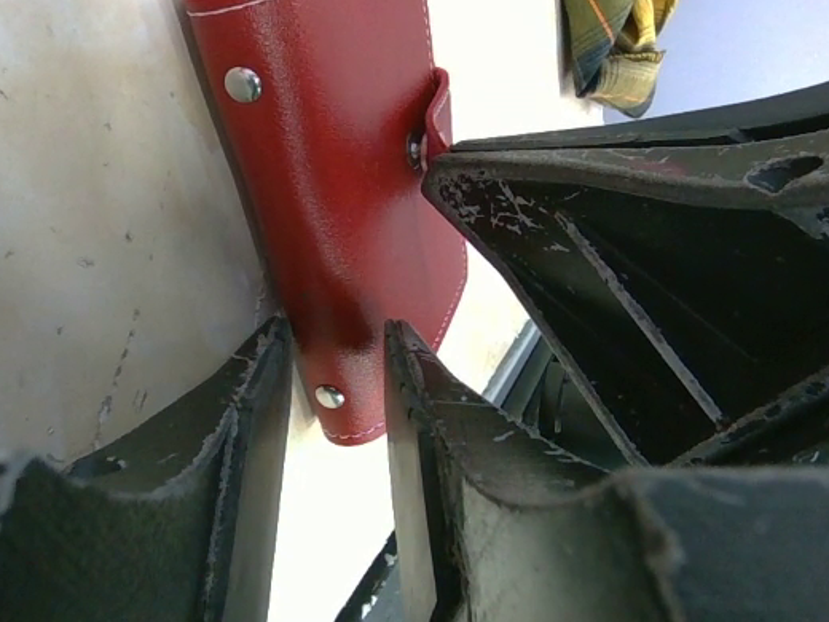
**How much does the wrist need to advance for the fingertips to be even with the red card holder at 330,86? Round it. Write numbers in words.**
one inch

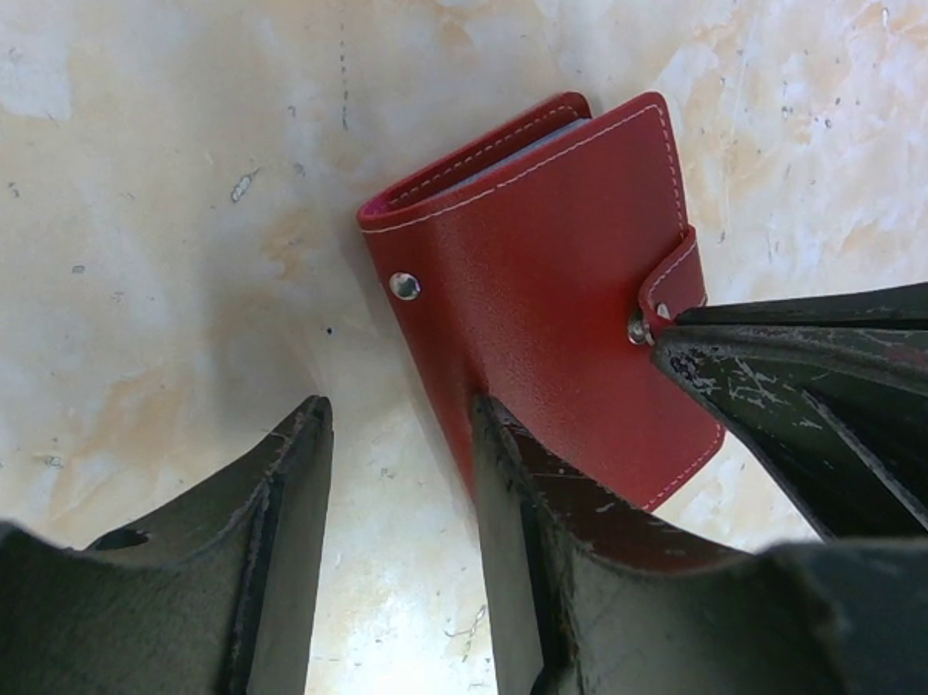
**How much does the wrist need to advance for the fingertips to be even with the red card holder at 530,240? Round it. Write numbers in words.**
one inch

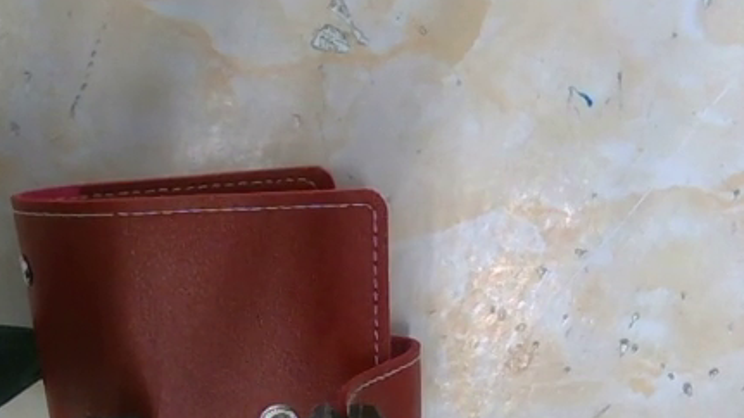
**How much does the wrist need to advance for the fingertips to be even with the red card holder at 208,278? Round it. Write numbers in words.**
one inch

